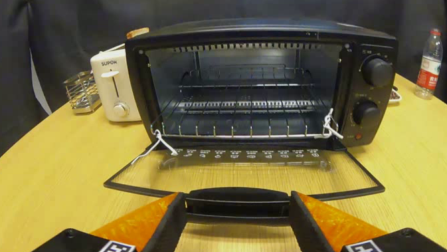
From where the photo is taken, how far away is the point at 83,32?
23.33 inches

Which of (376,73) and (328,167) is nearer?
(376,73)

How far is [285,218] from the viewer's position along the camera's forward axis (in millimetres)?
139

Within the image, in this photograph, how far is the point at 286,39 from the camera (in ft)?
0.638

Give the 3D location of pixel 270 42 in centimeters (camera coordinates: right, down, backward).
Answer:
(4.7, -9.7, -19.9)

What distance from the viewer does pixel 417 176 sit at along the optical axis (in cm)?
19.5

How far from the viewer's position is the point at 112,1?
0.536 meters

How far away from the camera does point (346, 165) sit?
24.9 cm

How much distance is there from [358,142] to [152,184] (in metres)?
0.284

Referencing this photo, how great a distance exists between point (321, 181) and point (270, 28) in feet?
0.686

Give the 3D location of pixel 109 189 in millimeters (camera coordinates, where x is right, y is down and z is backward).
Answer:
(-153, 99, -243)

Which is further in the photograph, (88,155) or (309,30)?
(88,155)

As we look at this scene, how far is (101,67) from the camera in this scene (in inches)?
12.68

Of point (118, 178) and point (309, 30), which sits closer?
point (309, 30)

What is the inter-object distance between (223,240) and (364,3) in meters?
0.819

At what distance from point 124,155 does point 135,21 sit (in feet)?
1.765

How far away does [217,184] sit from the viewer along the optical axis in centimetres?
25.3
